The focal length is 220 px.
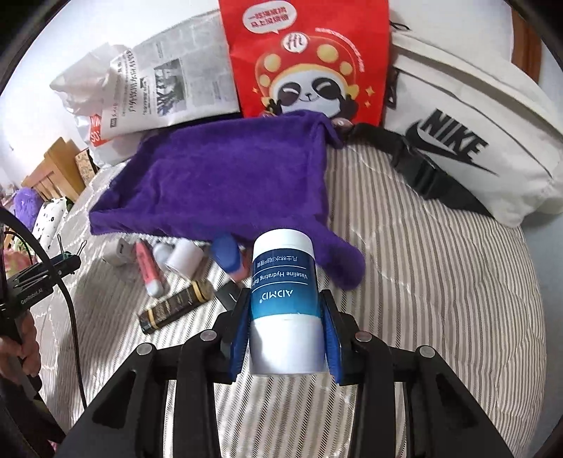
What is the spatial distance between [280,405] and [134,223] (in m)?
0.239

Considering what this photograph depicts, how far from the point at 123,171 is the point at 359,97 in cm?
39.7

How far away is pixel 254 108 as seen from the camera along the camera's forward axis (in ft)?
0.992

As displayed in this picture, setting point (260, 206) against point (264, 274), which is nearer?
point (264, 274)

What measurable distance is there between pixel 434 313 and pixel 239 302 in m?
0.166

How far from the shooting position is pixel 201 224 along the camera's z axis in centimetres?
18.8

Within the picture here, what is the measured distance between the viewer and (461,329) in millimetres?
135

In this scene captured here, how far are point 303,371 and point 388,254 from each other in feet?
0.491

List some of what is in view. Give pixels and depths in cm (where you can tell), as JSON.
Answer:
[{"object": "white Nike bag", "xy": [468, 141]}, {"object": "blue label", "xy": [283, 282], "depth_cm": 9.3}]

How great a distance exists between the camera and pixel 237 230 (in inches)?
7.25

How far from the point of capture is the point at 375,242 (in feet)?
0.649

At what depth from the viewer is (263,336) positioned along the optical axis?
8.5 cm

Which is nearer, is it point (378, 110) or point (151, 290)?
point (151, 290)

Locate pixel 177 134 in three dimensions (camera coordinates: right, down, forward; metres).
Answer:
(-0.197, -0.191, 0.324)

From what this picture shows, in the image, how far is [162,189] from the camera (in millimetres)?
277

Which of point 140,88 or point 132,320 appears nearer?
point 132,320

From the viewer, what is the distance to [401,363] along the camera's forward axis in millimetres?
63

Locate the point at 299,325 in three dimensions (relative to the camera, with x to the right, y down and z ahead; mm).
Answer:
(6, 35, 85)
